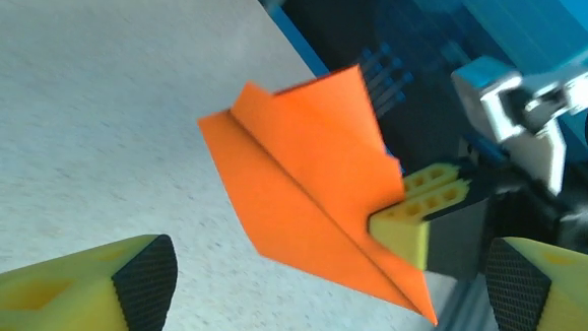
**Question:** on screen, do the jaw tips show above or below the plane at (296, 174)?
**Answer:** Below.

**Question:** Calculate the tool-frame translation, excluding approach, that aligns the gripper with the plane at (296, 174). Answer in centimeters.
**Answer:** 2.1 centimeters to the left and 6.7 centimeters down.

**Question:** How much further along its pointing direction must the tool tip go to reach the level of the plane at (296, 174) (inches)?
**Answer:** Approximately 4.9 inches.

